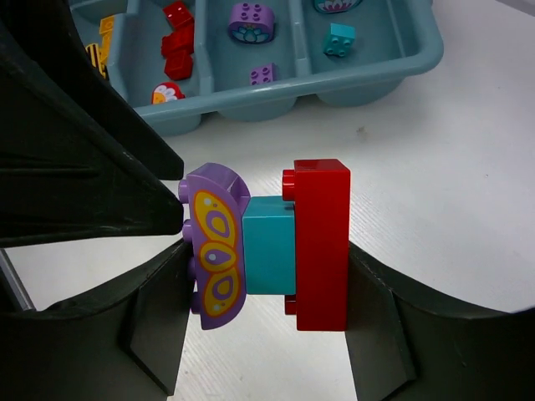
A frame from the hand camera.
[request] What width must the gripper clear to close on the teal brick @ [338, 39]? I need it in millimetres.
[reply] Around 34 millimetres.
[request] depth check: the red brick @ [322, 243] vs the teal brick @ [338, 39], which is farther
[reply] The teal brick.
